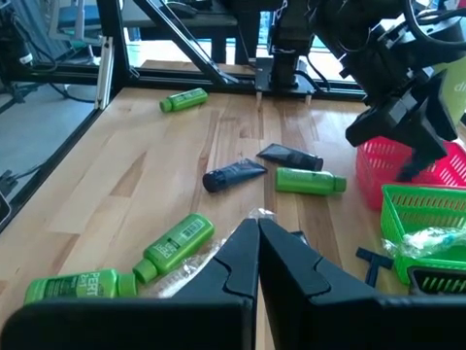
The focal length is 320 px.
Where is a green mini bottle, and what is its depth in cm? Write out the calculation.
Pixel: (181, 101)
Edge pixels: (160, 107), (207, 94)
Size in pixels = sqrt((207 - 160)^2 + (107 - 94)^2) = 49 px
Real size: about 10.1 cm
Depth = focal length * real size / size in pixels = 320 * 10.1 / 49 = 66.0 cm
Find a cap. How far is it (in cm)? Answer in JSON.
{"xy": [146, 272], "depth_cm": 31.3}
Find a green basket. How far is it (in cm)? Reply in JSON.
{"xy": [420, 208], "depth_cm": 38.7}
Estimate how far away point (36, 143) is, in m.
1.888
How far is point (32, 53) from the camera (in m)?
0.716
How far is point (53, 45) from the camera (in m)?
2.566
